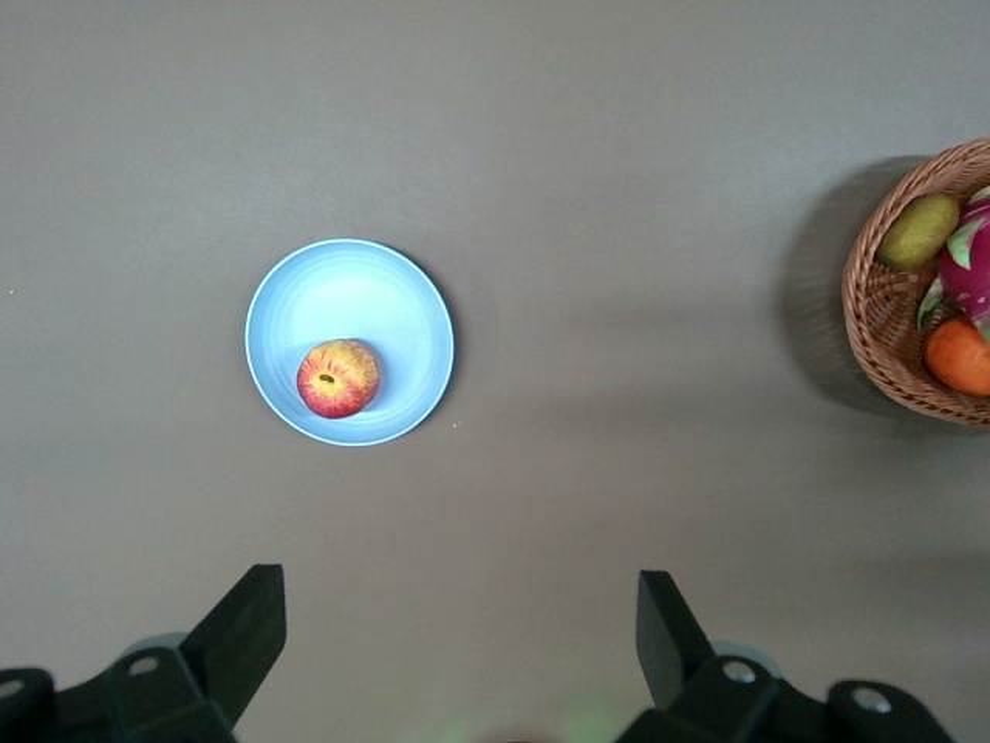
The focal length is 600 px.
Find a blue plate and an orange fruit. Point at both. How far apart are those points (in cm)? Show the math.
Blue plate: pixel (356, 290), depth ≈ 58.1 cm
Orange fruit: pixel (956, 352), depth ≈ 52.9 cm
Difference in the image plane ≈ 54.9 cm
Depth difference = 58.1 - 52.9 = 5.2 cm
Total distance = √(difference in the image plane² + depth difference²) = √(54.9² + 5.2²) = 55.1 cm
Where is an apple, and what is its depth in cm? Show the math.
Pixel: (337, 372)
Opposite edges: (297, 379), (378, 379)
Size in the image = 378 - 297 = 81 px
True size ≈ 7.3 cm
Distance = focal length · true size / size in the image = 600 · 7.3 / 81 = 54.1 cm
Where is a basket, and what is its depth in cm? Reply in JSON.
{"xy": [882, 297], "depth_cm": 57.5}
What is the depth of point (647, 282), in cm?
58.4
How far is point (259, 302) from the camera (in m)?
0.568
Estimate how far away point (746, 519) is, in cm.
63.0
